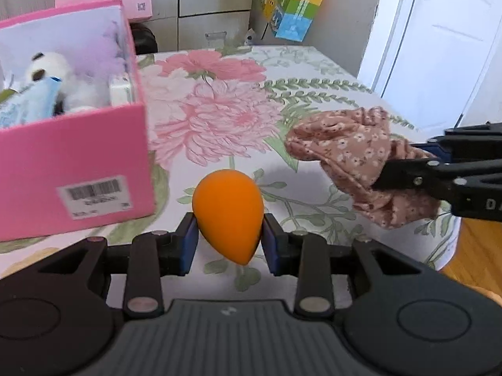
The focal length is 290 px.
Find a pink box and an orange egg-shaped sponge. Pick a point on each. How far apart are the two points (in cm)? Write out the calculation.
Pink box: at (3, 179), depth ≈ 15.1 cm
Orange egg-shaped sponge: at (228, 207), depth ≈ 13.8 cm
Offset in the image plane ≈ 14.7 cm
Depth offset = 15.1 - 13.8 = 1.3 cm
Total distance = √(offset in the image plane² + depth offset²) = √(14.7² + 1.3²) = 14.8 cm
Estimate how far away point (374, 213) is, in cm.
18.0
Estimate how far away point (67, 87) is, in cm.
27.6
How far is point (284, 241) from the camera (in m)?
0.108
